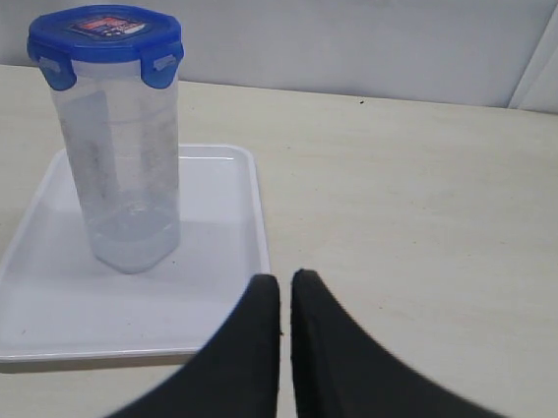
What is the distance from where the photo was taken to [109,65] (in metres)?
0.265

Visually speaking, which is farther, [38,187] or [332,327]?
[38,187]

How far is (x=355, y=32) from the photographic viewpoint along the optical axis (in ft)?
2.143

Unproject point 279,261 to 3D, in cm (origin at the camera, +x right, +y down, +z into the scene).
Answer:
(0.1, 4.4, 40.8)

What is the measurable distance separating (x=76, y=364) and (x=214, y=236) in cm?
15.4

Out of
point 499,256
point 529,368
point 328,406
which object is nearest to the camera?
point 328,406

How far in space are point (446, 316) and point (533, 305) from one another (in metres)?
0.076

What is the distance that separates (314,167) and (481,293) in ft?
0.711

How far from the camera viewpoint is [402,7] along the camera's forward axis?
0.631 meters

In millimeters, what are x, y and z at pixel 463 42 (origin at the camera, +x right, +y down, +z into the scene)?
(247, -224, 658)

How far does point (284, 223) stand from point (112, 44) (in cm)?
23.5

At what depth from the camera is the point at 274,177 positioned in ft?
1.682

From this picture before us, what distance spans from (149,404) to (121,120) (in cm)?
25.8

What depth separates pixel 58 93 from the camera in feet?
0.928

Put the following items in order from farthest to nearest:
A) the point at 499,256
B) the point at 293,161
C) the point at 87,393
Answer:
1. the point at 293,161
2. the point at 499,256
3. the point at 87,393

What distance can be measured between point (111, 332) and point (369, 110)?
1.532 ft

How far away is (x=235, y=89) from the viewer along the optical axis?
0.696 m

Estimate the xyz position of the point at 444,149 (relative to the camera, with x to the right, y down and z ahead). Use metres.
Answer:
(0.199, -0.072, 0.593)

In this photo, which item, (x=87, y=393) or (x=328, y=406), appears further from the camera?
(x=87, y=393)

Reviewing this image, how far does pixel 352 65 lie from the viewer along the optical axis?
682 millimetres

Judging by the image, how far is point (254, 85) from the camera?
0.706 metres

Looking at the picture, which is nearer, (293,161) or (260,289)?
(260,289)

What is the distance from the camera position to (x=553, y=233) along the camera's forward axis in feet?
1.551
